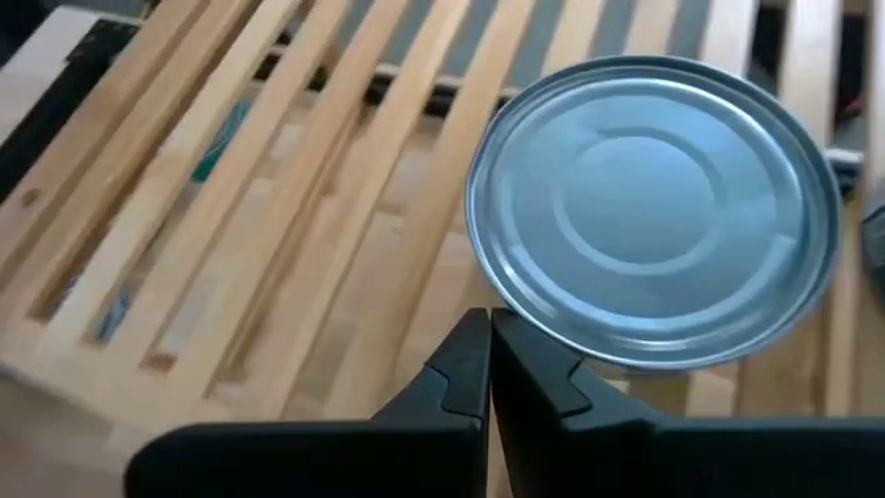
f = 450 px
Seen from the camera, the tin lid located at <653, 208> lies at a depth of 11cm.
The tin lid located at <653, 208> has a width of 8cm.
